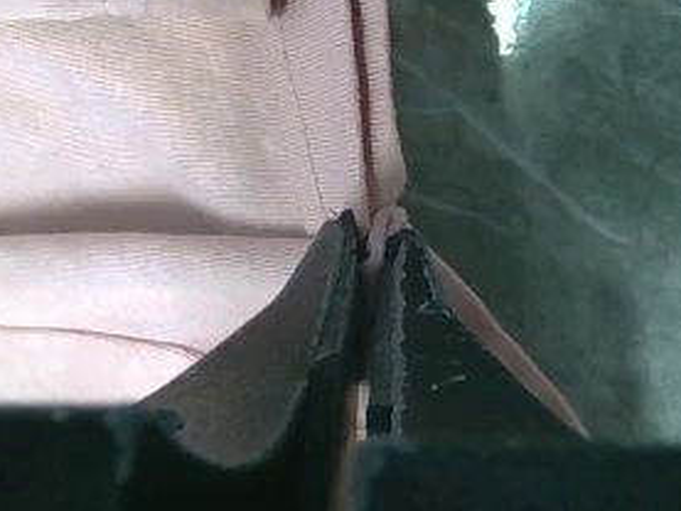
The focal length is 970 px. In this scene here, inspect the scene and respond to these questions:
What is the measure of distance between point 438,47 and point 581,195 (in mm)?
36

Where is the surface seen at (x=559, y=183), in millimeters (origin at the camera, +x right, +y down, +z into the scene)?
(38, -13, 165)

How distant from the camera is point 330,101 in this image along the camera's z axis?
165 mm

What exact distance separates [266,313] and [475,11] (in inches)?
2.91

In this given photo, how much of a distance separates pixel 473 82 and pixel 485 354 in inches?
3.11

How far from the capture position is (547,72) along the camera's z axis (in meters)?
0.16

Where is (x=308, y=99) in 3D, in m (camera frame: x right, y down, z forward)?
(-0.005, -0.027, 0.168)

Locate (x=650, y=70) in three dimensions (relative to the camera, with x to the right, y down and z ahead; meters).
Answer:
(0.050, -0.030, 0.150)

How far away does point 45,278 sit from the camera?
7.79 inches

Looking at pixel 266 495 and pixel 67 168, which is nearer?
pixel 266 495

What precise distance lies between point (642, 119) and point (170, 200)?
8.8 centimetres

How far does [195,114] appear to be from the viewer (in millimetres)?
175

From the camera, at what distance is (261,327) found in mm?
103

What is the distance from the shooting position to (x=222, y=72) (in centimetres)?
17.2

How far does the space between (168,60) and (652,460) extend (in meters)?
0.15

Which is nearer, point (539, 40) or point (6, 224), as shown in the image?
point (539, 40)

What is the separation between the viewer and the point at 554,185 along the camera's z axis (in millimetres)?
165

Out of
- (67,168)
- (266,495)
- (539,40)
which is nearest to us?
(266,495)

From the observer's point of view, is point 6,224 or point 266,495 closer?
point 266,495

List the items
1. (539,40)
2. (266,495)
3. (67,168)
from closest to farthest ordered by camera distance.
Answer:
(266,495) → (539,40) → (67,168)

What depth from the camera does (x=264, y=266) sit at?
7.08 inches

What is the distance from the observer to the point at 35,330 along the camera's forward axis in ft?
0.68
